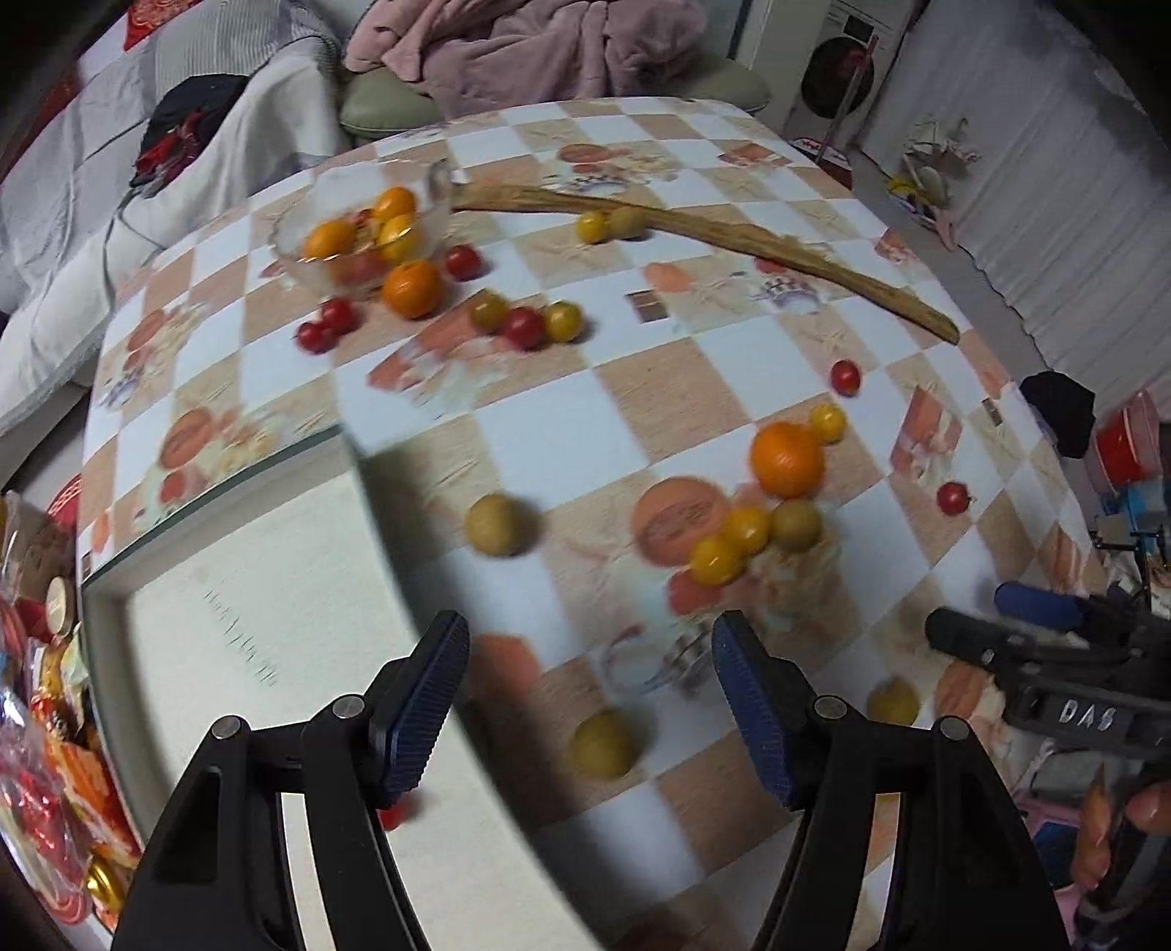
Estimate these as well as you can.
Grasp planning: width of the yellow fruit near (746, 526)? Measure in metres. -> 0.022 m.
Give me the depth of the long curved wooden stick near (750, 239). Measure in metres. -> 0.282 m.
